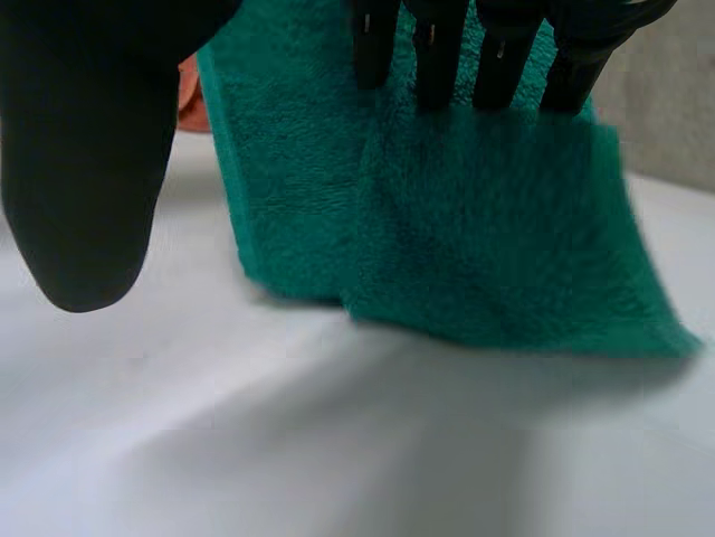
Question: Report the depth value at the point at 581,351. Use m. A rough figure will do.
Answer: 0.21 meters, roughly.

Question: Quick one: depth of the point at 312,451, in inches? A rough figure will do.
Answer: About 6 inches.

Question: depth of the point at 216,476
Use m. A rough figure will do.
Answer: 0.15 meters, roughly.

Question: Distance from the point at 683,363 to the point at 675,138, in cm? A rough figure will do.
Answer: It comes to 51 centimeters.

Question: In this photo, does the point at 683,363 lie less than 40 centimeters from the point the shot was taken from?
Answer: yes

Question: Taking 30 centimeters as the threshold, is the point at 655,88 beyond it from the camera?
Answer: yes

